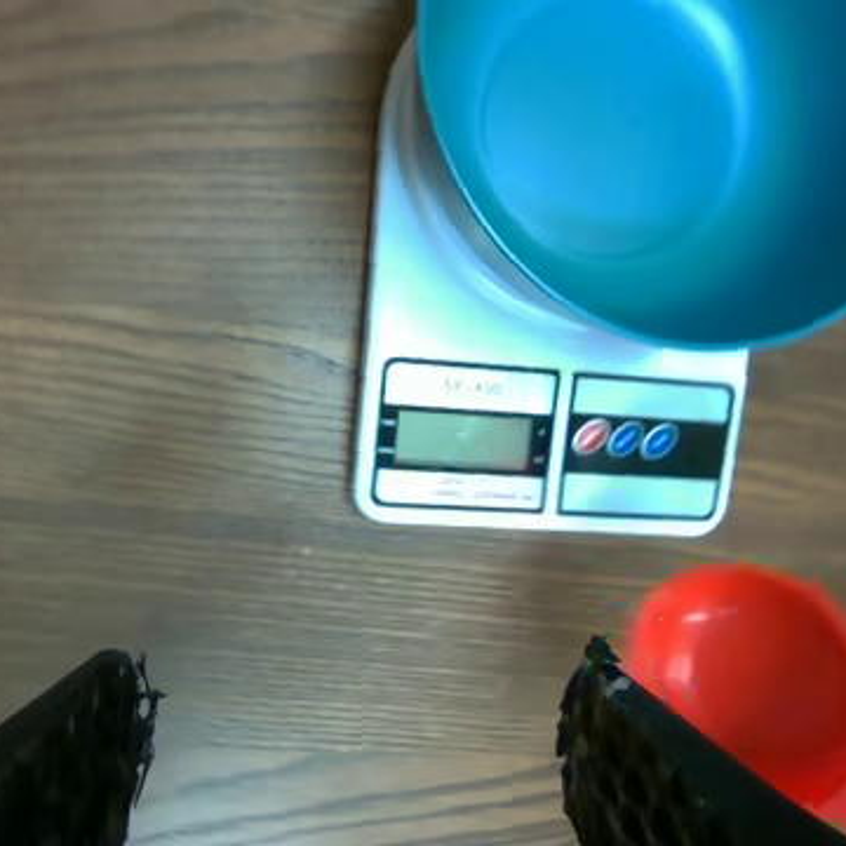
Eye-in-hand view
Give the two-axis move, ignoring depth, that centers the gripper on the bright blue bowl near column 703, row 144. Measure in meters. Digits only. Use signs: + is right and up.
=> 0.123, 0.042
What distance lies between the white scale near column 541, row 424 and the tips of the gripper? Measure in meters. Digits only.
=> 0.209
What is the remaining forward travel for the fingers to reach the bright blue bowl? Measure in meters. Digits only.
=> 0.223
What's the forward offset of the red scoop from the fingertips along the tool axis? Measure in meters. Digits only.
=> 0.094
Is the red scoop on the gripper's right or left side?
=> right
